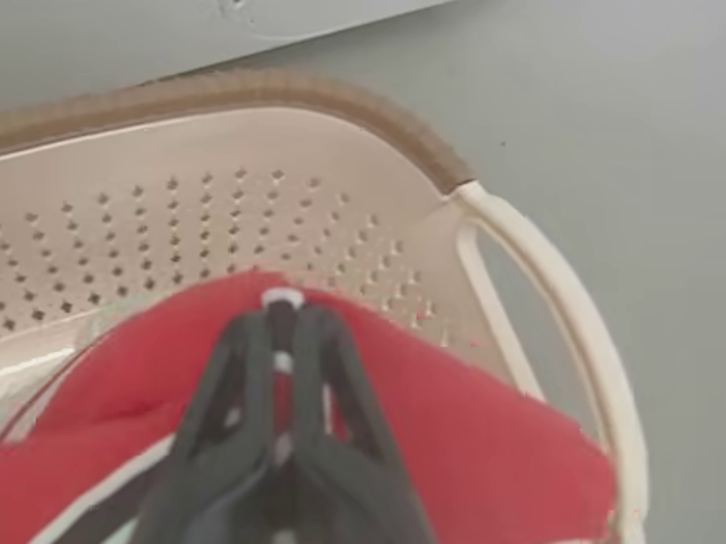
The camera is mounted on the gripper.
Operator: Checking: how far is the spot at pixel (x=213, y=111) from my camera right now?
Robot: Roughly 26.4 centimetres from the viewpoint.
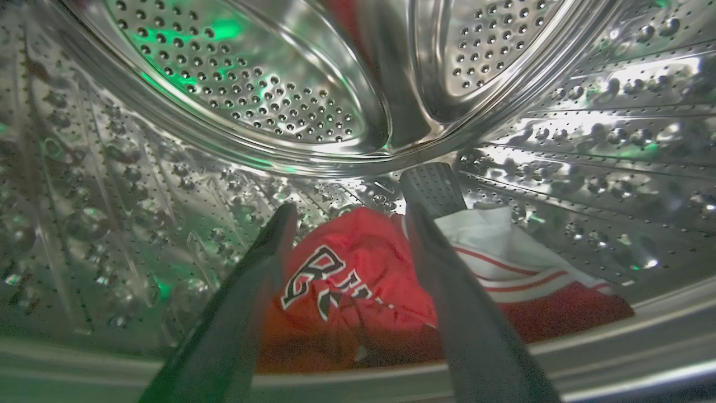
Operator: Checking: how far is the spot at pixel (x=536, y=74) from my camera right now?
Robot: Roughly 30.3 centimetres from the viewpoint.
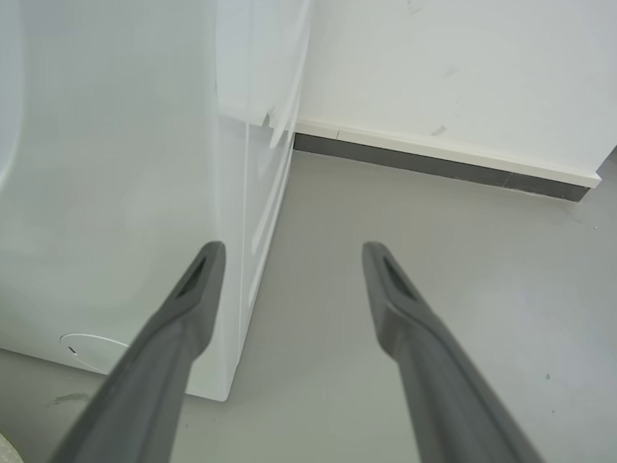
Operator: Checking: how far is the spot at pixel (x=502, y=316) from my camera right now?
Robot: Roughly 57.8 centimetres from the viewpoint.
